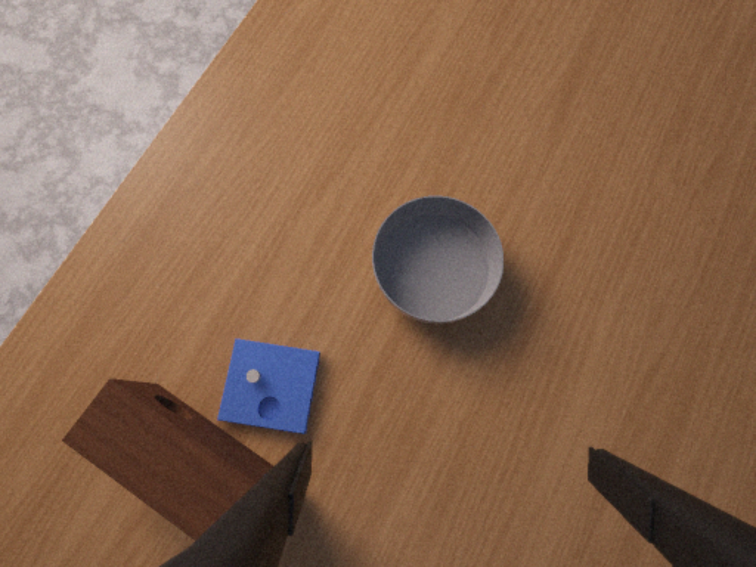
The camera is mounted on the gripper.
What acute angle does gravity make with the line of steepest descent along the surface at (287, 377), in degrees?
90

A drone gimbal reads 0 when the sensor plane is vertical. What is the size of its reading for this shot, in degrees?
76

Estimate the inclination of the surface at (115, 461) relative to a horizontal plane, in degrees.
0

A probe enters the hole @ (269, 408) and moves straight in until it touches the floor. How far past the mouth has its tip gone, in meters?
0.005

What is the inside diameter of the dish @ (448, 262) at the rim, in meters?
0.096

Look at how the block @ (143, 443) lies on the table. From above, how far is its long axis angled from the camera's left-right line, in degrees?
33

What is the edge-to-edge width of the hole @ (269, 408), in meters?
0.017

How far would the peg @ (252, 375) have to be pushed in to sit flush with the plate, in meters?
0.007

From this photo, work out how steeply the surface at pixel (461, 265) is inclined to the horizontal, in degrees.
0

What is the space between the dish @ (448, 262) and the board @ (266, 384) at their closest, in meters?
0.064

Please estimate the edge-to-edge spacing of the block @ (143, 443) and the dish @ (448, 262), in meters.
0.142

